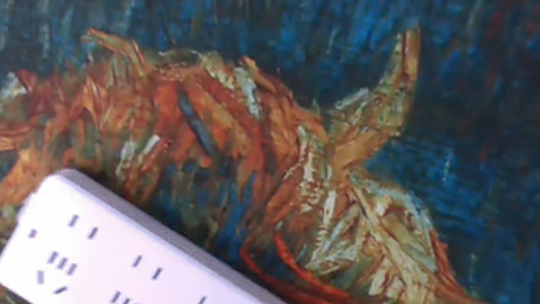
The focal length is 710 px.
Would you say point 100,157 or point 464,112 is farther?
point 100,157

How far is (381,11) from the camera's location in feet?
1.261

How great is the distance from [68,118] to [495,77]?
24.0cm

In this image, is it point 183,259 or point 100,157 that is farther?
point 100,157

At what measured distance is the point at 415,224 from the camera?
39.6 centimetres

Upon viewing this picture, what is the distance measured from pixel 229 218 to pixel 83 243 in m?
0.084

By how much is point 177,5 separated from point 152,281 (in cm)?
15.4

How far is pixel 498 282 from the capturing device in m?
0.394

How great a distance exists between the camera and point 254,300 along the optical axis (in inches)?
15.10

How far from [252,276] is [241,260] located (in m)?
0.011

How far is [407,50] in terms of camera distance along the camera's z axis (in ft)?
1.263

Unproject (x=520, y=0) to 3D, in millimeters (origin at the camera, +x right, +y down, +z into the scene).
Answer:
(129, -77, 376)

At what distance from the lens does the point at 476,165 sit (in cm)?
38.8

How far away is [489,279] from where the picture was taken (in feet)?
1.295

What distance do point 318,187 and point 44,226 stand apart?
0.156 m

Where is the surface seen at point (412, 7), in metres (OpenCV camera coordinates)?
(0.075, -0.076, 0.382)

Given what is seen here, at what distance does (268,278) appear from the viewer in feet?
1.344

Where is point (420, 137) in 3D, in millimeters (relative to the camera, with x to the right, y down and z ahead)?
(82, -8, 390)

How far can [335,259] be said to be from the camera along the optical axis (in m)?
0.404
